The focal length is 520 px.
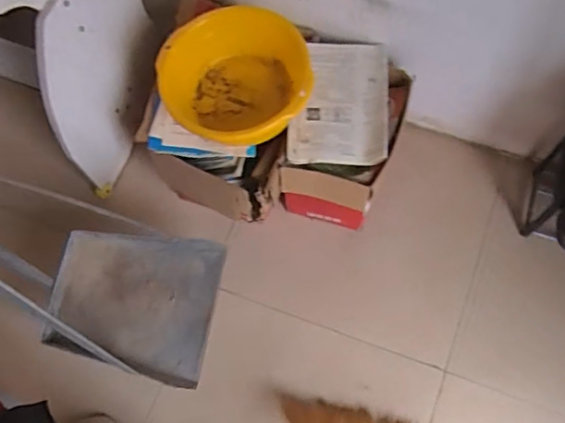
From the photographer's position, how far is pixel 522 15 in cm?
105.5

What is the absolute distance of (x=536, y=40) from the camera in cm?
108.7

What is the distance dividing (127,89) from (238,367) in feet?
2.41

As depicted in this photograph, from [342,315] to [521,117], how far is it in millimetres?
667

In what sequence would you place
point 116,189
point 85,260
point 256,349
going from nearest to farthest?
point 85,260 < point 256,349 < point 116,189

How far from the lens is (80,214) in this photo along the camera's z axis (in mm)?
1405

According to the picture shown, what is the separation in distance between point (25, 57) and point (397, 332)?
3.805 ft

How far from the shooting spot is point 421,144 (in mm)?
1379

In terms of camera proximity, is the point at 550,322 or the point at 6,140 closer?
the point at 550,322

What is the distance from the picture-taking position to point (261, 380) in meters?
1.21

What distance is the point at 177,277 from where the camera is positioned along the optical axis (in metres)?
1.13

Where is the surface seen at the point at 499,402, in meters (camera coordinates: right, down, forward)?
(0.501, 0.440, 1.117)

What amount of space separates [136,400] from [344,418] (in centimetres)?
50.6

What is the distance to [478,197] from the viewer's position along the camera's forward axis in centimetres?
134.1

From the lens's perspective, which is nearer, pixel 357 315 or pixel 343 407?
pixel 343 407

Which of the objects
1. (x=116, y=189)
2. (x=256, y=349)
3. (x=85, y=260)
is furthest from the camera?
(x=116, y=189)

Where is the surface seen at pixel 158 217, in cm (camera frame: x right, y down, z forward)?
(-32.6, 2.2, 141.7)

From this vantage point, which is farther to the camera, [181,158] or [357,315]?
[357,315]

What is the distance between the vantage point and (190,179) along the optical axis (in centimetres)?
119.7

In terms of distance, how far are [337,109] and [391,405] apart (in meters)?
0.69

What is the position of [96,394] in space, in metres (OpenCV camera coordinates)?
(-0.446, 0.445, 1.246)

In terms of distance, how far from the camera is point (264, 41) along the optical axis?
1165mm

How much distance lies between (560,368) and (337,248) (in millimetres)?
612
